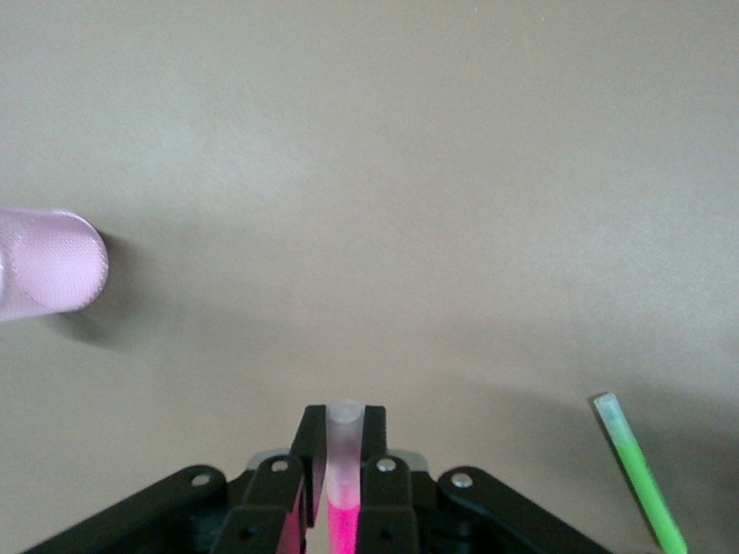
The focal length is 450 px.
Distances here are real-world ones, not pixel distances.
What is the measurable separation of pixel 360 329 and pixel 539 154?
18.4cm

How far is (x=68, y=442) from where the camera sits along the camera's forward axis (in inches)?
14.78

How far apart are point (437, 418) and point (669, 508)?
0.186 meters

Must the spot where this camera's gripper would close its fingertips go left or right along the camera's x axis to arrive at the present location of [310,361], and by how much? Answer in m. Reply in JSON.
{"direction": "left", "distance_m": 0.039}

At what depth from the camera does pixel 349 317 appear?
345 millimetres

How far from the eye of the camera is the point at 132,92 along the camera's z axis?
34.5 centimetres

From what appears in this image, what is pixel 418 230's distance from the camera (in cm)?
33.4

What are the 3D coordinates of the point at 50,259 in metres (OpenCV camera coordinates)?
(-0.219, -0.015, 0.301)

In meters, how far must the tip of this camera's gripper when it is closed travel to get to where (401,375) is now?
0.184

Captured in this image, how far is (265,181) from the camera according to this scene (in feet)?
1.120

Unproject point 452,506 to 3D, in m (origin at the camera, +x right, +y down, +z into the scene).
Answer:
(0.019, 0.053, 0.105)

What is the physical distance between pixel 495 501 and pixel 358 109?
0.957 ft

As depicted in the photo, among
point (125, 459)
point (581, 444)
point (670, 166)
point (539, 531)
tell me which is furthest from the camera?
point (125, 459)

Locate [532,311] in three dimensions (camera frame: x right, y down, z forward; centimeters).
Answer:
(11.9, 2.2, 33.2)

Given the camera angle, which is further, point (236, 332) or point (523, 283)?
point (236, 332)

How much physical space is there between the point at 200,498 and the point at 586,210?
1.013ft

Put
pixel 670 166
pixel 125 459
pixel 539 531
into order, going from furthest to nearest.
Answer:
pixel 125 459 > pixel 670 166 > pixel 539 531

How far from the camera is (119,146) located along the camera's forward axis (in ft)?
1.148

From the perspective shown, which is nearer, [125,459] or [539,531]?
[539,531]

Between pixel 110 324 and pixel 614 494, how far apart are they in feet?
1.377

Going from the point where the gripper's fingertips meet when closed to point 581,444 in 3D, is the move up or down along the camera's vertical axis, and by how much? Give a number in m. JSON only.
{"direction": "down", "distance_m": 0.062}

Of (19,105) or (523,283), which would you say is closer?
(523,283)

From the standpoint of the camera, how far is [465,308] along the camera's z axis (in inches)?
13.24

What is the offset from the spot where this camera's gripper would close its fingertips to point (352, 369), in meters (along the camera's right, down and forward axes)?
(-0.005, 0.006, 0.184)

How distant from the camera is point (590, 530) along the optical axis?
0.342m

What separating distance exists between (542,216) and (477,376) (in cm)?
12.9

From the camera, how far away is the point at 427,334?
1.118ft
